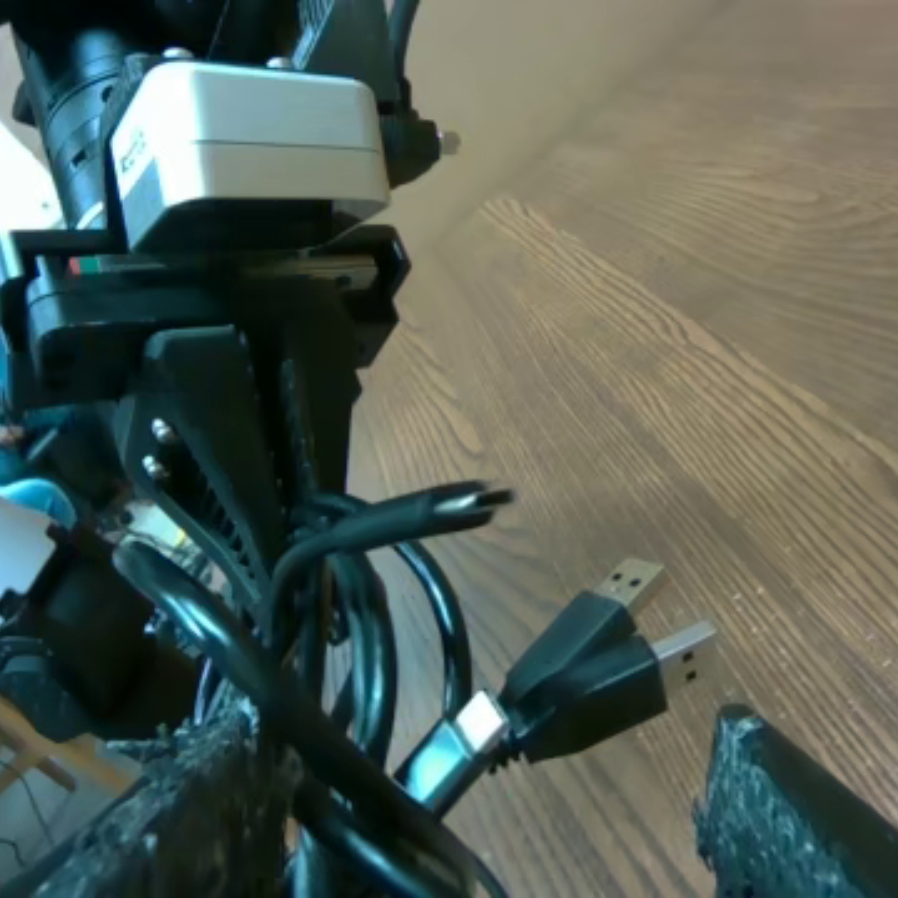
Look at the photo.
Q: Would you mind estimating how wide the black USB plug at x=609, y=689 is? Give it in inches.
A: 0.6 inches
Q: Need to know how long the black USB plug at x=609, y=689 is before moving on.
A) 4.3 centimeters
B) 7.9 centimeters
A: A) 4.3 centimeters
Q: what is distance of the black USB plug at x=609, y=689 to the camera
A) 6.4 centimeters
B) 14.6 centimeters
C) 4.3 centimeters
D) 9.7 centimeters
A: B) 14.6 centimeters
